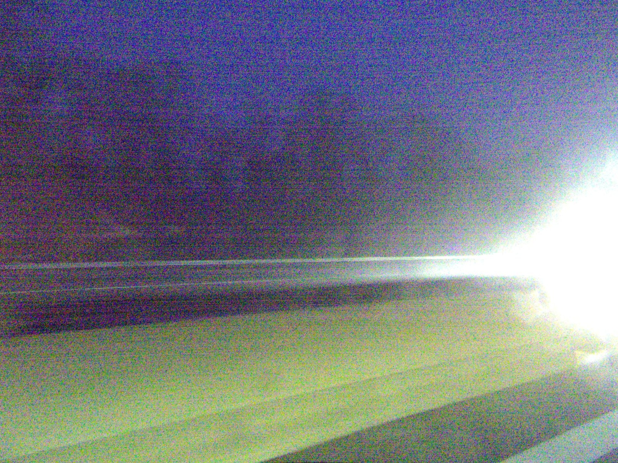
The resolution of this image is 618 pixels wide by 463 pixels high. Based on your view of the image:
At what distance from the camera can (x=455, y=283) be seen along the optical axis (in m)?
5.68

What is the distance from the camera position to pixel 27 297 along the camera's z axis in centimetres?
363

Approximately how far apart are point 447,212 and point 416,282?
167 feet

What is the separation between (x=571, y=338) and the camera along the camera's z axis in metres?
4.68

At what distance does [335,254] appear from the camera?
40.9 metres

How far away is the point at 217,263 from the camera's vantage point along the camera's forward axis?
30.6 m

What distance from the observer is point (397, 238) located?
48.7 m

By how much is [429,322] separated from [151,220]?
34072 millimetres

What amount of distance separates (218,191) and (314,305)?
5041cm

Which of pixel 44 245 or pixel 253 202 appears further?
pixel 253 202

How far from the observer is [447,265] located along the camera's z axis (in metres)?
5.52

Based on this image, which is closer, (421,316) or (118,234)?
(421,316)

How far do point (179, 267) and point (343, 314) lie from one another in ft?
89.1

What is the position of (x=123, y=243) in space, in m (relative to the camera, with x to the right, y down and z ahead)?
(-15.24, 0.95, 31.61)

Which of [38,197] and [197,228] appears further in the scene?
[197,228]

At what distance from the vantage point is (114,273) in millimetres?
26100

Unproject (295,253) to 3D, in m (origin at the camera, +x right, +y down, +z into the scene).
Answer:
(-1.30, 2.09, 38.25)

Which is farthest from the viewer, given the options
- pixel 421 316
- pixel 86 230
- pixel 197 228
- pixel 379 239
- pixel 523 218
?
pixel 523 218

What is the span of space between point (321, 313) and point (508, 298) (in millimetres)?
2498

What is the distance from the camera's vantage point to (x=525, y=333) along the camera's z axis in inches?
172

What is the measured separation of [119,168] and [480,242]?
50.1m

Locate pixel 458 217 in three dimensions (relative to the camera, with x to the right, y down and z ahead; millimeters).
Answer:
(21268, -1931, 53550)

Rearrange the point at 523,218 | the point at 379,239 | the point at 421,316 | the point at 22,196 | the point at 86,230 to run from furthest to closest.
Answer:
the point at 523,218
the point at 379,239
the point at 86,230
the point at 22,196
the point at 421,316
